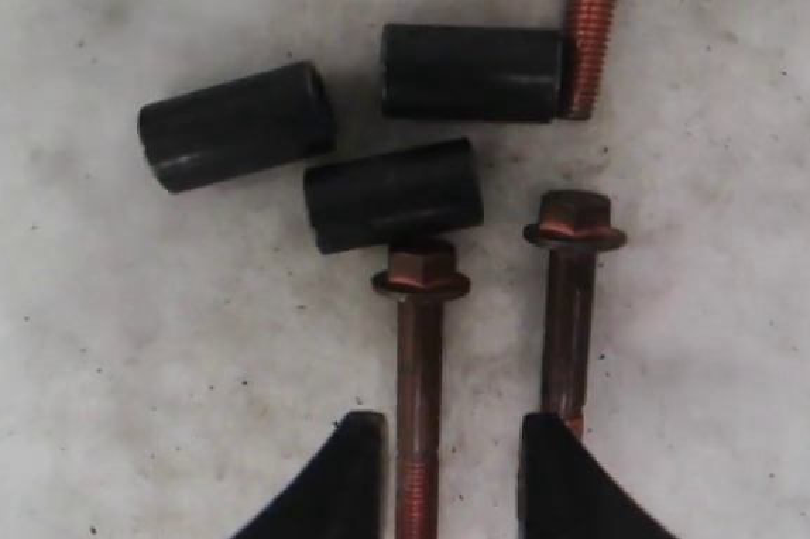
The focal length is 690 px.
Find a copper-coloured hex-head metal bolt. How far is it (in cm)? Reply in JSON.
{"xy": [575, 232], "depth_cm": 13.6}
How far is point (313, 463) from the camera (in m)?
0.09
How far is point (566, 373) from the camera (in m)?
0.15
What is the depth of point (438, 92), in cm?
13.2
